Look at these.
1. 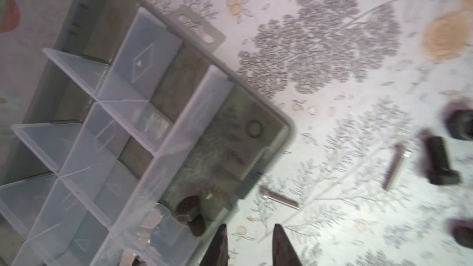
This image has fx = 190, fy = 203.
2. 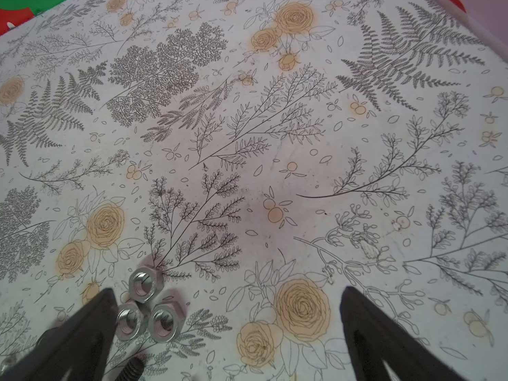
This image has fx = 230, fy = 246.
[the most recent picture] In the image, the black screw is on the left.
